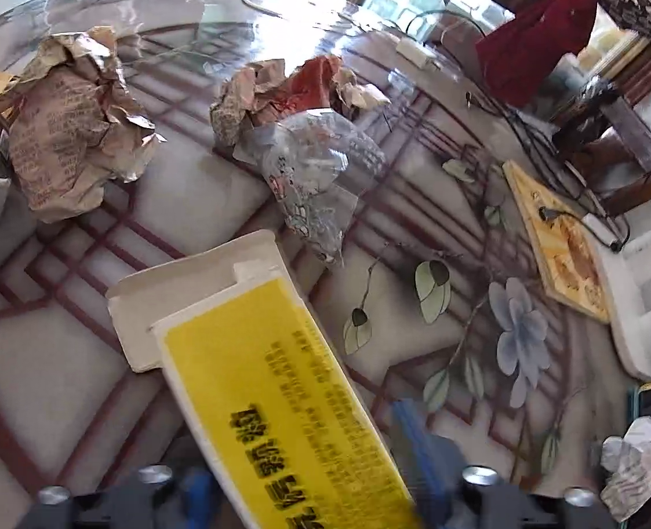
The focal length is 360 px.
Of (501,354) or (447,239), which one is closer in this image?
(501,354)

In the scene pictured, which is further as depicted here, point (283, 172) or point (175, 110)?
point (175, 110)

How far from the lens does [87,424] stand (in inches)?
3.70

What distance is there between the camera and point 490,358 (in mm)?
184

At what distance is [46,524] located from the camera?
0.043 m

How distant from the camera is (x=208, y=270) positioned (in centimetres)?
13.3

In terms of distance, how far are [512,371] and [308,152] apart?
168 millimetres

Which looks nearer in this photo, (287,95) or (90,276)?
(90,276)

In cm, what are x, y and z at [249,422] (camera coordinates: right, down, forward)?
(-1.8, 3.7, 7.6)

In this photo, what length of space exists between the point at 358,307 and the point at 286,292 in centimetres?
7.8

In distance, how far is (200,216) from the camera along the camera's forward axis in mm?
155

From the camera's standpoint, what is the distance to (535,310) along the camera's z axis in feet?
0.749

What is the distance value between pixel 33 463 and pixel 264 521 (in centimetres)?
8.9

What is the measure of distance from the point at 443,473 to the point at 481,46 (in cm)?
98.5

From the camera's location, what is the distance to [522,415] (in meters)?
0.175

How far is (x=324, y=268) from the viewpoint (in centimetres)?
16.7

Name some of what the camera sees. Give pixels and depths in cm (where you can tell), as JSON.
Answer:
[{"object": "clear plastic wrapper", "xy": [315, 172]}, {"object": "book", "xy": [564, 254], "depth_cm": 28.6}]

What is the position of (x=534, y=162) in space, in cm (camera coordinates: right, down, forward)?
(26.4, -14.0, 38.7)
